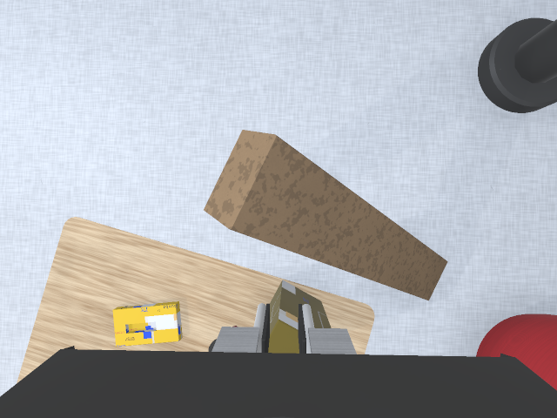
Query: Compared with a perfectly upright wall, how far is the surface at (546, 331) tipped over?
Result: Approx. 6 degrees
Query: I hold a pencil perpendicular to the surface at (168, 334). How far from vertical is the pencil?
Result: Approx. 0 degrees
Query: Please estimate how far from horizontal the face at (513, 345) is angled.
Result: Approx. 81 degrees
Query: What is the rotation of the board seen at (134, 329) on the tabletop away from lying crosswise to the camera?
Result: Approx. 6 degrees
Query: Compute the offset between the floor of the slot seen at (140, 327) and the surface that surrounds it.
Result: Approx. 0.5 cm
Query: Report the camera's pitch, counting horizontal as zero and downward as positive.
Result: Approx. 88 degrees
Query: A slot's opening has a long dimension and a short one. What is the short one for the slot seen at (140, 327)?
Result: Approx. 1.0 cm
